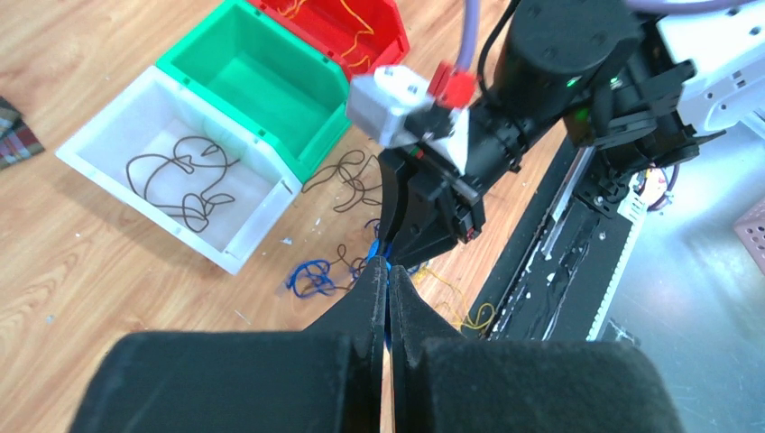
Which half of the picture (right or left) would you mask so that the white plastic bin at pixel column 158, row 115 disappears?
left
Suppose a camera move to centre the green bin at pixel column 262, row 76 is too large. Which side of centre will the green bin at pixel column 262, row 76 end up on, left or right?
right
